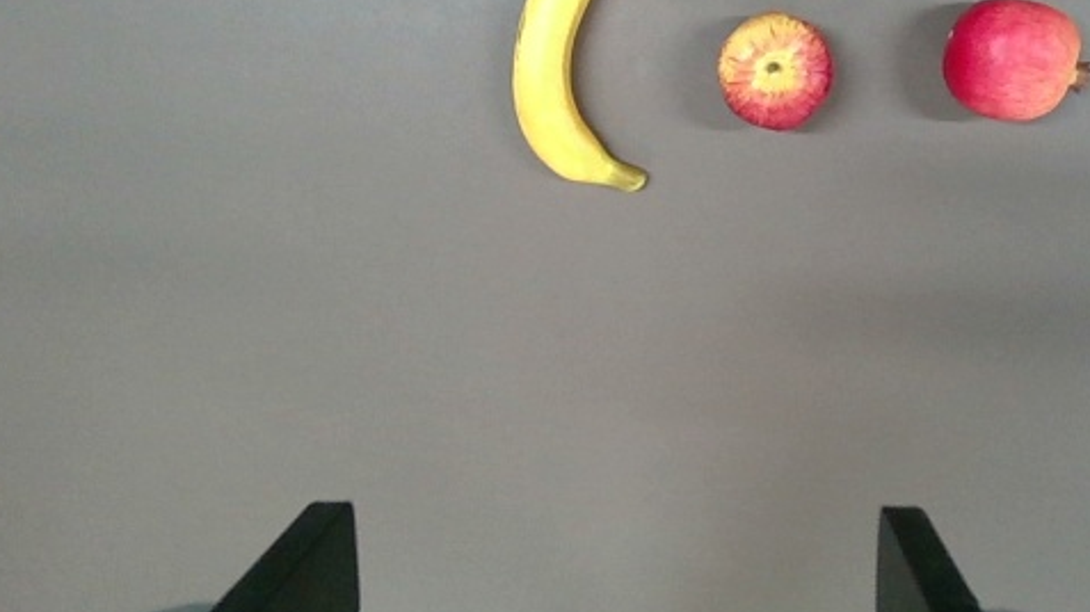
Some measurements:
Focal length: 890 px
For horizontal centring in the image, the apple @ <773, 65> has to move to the left.
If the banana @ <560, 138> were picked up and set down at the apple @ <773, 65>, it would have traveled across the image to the right.
